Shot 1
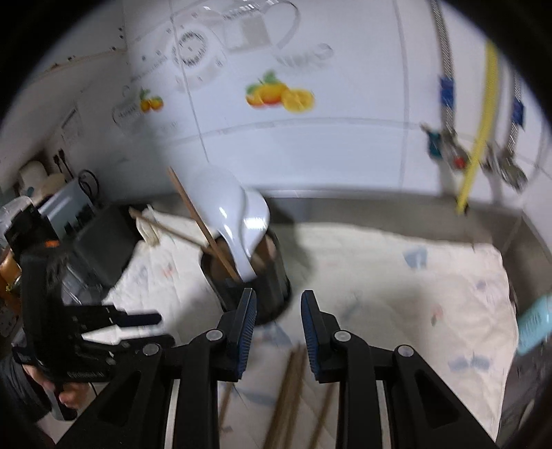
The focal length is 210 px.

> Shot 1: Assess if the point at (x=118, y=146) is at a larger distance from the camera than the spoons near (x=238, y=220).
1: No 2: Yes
2
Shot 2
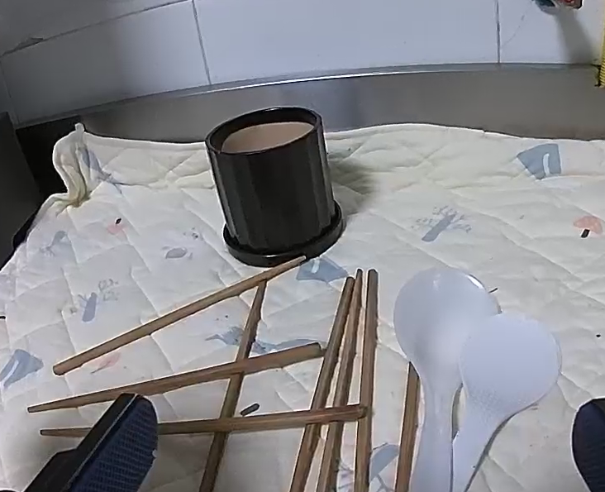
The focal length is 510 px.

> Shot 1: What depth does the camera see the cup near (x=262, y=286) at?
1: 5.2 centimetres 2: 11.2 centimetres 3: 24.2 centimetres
3
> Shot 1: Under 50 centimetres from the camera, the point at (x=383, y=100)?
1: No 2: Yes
2
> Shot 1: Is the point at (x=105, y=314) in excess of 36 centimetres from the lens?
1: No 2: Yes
1
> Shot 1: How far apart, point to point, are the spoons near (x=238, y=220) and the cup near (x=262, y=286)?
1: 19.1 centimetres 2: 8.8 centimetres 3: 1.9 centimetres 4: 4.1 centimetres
2
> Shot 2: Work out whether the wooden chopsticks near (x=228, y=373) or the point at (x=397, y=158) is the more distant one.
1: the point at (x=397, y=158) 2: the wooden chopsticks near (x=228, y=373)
1
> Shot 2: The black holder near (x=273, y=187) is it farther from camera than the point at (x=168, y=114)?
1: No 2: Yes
1
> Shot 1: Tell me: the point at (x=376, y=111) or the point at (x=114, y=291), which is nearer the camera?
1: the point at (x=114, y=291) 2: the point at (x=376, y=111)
2
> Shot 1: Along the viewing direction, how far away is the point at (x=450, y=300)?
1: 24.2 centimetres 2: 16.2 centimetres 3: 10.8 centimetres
1
